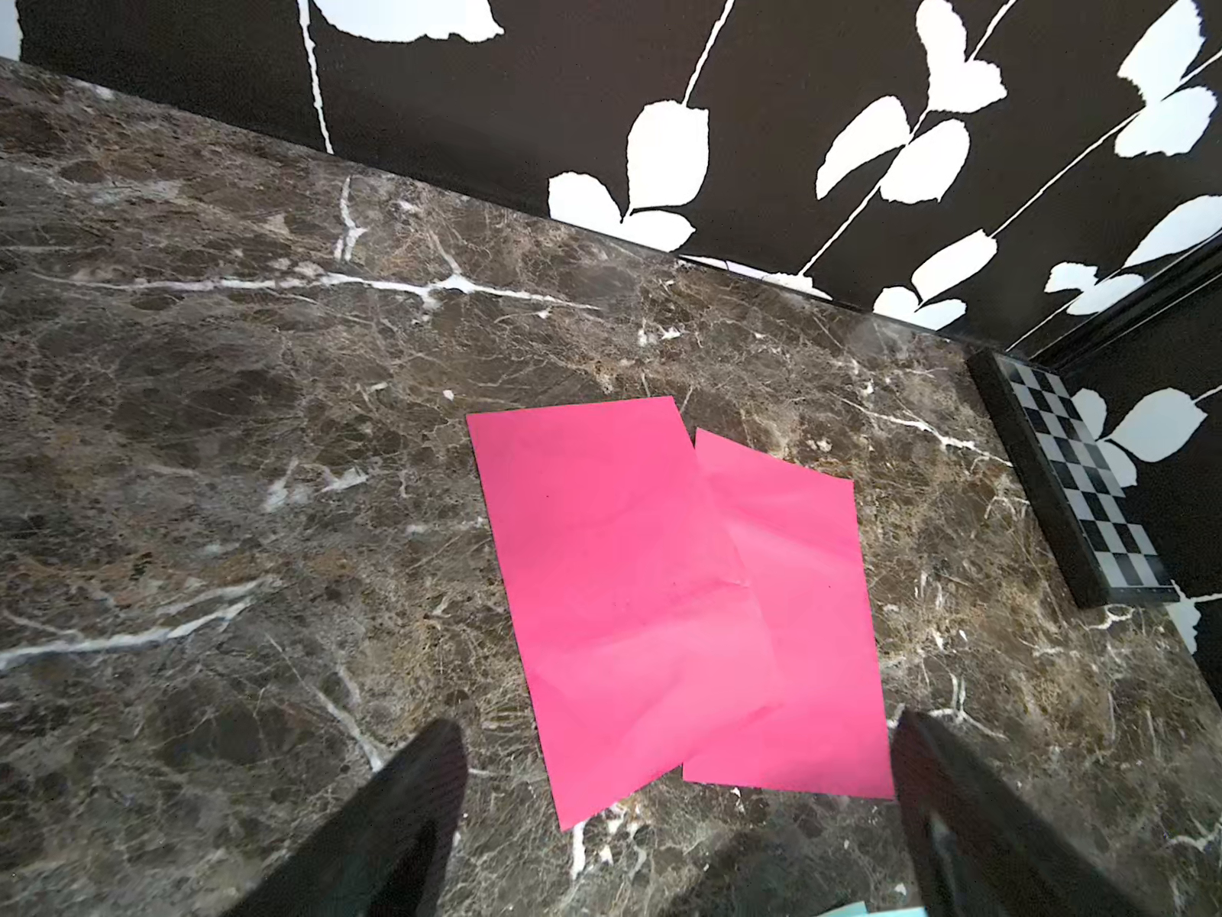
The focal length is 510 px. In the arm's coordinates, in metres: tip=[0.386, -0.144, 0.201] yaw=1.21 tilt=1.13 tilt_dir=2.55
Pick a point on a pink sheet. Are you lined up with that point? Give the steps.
Pink sheet: pixel (816, 746)
Spot straight below the gripper: (494, 789)
Error right in the picture ≈ 0.185 m
Error up in the picture ≈ 0.025 m
Picture right, in the arm's axes = (cos(yaw), sin(yaw)) = (cos(1.21), sin(1.21)) = (0.353, 0.936)
Picture up, in the arm's axes = (-sin(yaw), cos(yaw)) = (-0.936, 0.353)
Move = error right · picture right + error up · picture up = 0.185 · (0.353, 0.936) + 0.025 · (-0.936, 0.353) = (0.042, 0.182) m
Target = tip + move = (0.386, -0.144) + (0.042, 0.182) = (0.428, 0.038) m
Distance to move = √(0.042² + 0.182²) = 0.187 m
Lined up (within 0.02 m)? 0.187 ≥ 0.02, so no
